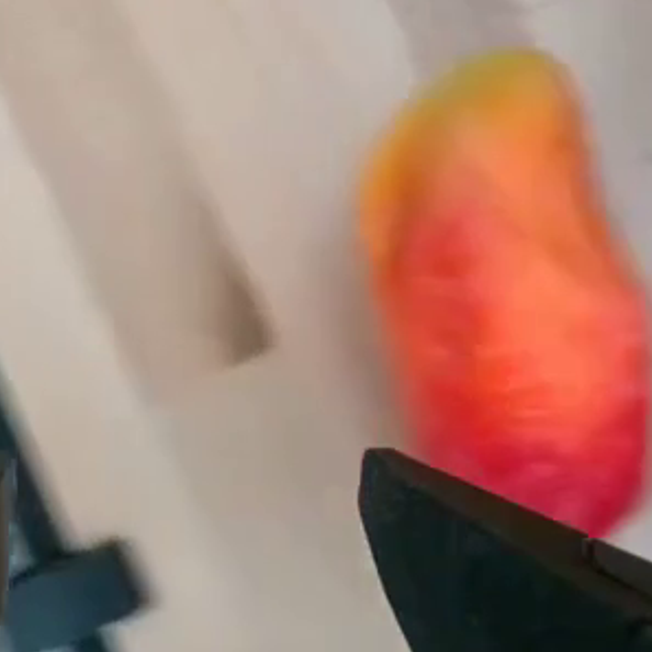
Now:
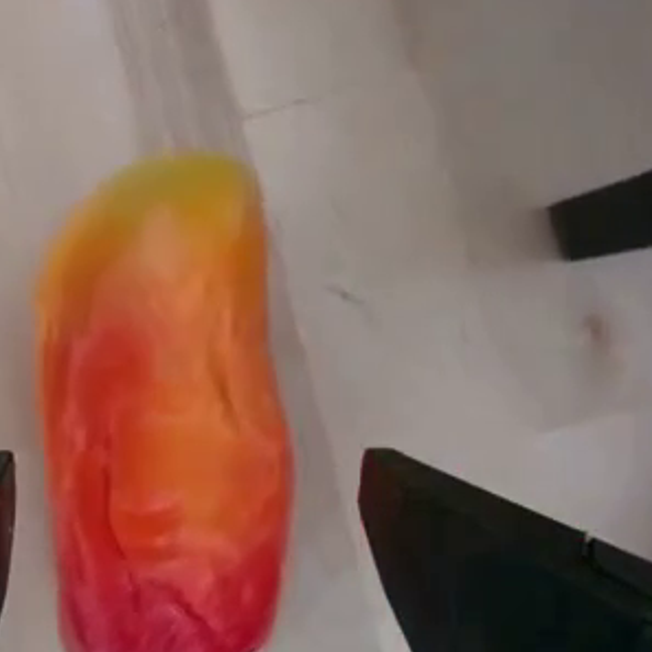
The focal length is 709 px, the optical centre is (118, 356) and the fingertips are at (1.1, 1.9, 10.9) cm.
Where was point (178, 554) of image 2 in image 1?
[543, 420]
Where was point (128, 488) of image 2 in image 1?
[483, 371]
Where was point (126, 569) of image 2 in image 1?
[493, 444]
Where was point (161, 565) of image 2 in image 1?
[527, 433]
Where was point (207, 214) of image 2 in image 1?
[517, 101]
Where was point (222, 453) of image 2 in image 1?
[574, 319]
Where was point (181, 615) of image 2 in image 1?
[555, 473]
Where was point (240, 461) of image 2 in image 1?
[594, 323]
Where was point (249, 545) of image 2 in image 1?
[614, 401]
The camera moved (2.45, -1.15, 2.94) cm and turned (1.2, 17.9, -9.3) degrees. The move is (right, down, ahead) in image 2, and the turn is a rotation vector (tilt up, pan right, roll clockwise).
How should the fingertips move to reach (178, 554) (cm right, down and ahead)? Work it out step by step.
Same point in image 1: (543, 420)
Lens distortion: small
With the camera's turn undone = (543, 420) rotated by (-1.2, -17.9, 9.3) degrees = (269, 470)
Shift in x = 269 - 178 = 91 px
Pixels from centre = 269 - 118 = 151 px
Depth = (focal length · move right - pixels from centre · move ahead) / shift = (709 · 2.45 - 151 · 2.94) / 91 = (1737.05 - 443.94) / 91 = 1293.11 / 91 = 14.2 cm
Right of the camera = (x - centre x) · depth / focal length = (178 - 118) · 14.2 / 709 = 1.2 cm
Down from the camera = (y - centre y) · depth / focal length = (554 - 356) · 14.2 / 709 = 4.0 cm
From the fingertips = (right, down, depth) - fingertips = (1.2, 4.0, 14.2) - (1.1, 1.9, 10.9) = (0.1, 2.1, 3.3) cm
If I closed now, would that point be between the fingertips? no
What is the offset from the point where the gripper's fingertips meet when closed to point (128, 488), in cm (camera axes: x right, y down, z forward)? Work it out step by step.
Same point in image 1: (483, 371)
Lens distortion: small
With the camera's turn undone = (483, 371) rotated by (-1.2, -17.9, 9.3) degrees = (228, 420)
Shift in x = 228 - 128 = 100 px
Pixels from centre = 228 - 118 = 110 px
Depth = (focal length · move right - pixels from centre · move ahead) / shift = (709 · 2.45 - 110 · 2.94) / 100 = (1737.05 - 323.4) / 100 = 1413.65 / 100 = 14.1 cm
Right of the camera = (x - centre x) · depth / focal length = (128 - 118) · 14.1 / 709 = 0.2 cm
Down from the camera = (y - centre y) · depth / focal length = (488 - 356) · 14.1 / 709 = 2.6 cm
From the fingertips = (right, down, depth) - fingertips = (0.2, 2.6, 14.1) - (1.1, 1.9, 10.9) = (-0.9, 0.7, 3.2) cm
If I closed now, would that point be between the fingertips? no
